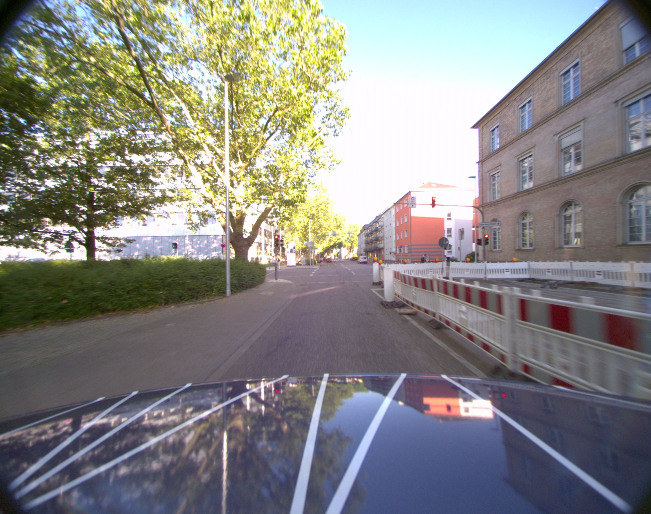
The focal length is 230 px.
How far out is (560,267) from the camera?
11.5 metres

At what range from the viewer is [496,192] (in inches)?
786

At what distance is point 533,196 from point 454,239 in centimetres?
2306

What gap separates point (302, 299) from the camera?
946cm

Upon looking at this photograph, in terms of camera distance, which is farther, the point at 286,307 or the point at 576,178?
the point at 576,178

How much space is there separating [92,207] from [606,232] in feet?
100

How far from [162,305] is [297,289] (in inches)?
254

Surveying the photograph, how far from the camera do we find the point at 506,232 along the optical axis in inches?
714

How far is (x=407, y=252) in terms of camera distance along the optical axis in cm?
4116

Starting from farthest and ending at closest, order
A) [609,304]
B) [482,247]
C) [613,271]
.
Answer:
[482,247] > [613,271] > [609,304]

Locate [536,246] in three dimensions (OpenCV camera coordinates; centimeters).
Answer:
(1423, -90, 1553)

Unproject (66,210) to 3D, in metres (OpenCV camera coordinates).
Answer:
(-15.74, -2.97, 13.81)

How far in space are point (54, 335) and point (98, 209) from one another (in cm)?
1628

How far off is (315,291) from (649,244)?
15.1m

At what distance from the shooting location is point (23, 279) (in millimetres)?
5824

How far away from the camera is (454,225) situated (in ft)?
123

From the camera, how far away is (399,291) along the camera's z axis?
7.50 metres

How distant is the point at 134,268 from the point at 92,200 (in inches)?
470

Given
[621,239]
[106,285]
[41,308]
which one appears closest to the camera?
[41,308]

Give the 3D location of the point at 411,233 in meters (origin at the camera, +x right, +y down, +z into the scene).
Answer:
(14.16, -4.39, 38.16)

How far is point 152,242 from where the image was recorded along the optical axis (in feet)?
119

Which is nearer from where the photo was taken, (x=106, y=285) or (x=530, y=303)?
(x=106, y=285)

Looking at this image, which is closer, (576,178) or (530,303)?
(530,303)
